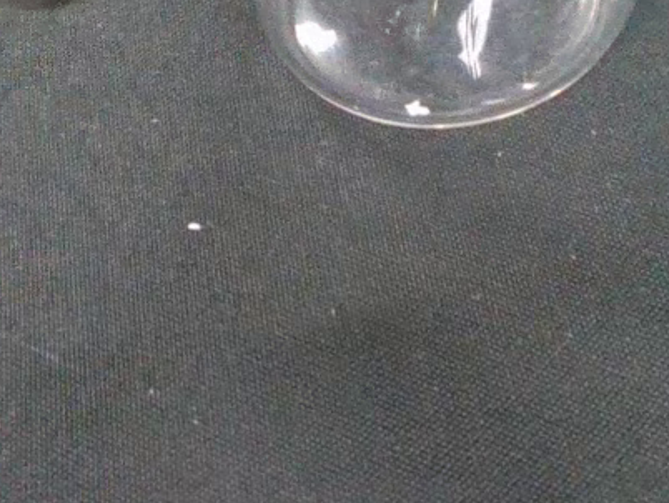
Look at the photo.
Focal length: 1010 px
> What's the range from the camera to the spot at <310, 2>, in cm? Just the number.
14.8
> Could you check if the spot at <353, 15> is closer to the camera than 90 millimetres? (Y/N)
N.
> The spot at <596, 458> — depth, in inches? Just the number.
5.3
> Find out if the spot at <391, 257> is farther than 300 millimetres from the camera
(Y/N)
N.
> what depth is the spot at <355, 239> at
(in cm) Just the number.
15.2
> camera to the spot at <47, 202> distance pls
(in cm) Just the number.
16.0
